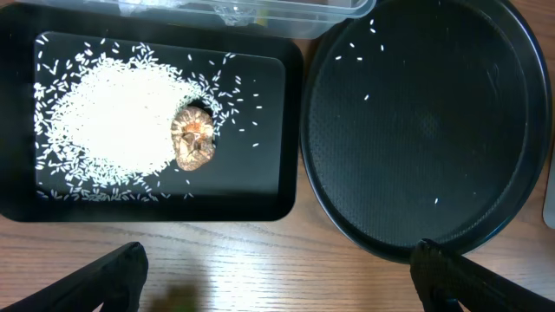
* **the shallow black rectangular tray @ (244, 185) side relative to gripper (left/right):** left
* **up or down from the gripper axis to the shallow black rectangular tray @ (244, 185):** down
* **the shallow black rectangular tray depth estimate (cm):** 32.3
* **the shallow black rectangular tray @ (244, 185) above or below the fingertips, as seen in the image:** above
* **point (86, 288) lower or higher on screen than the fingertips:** lower
